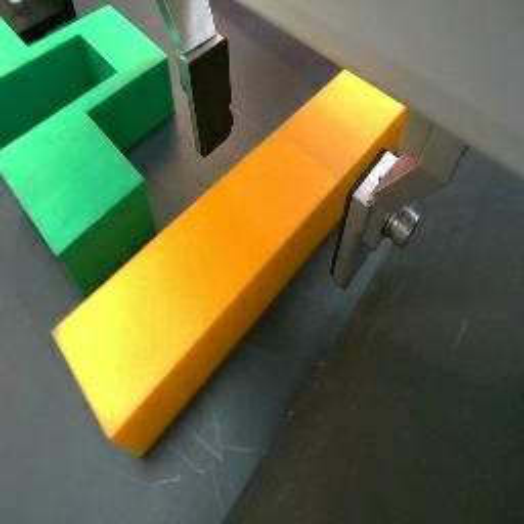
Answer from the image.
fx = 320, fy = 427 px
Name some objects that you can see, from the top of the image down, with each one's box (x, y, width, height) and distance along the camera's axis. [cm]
green block: [0, 6, 174, 287], 20.9 cm
yellow rectangular block: [53, 72, 352, 384], 11.1 cm

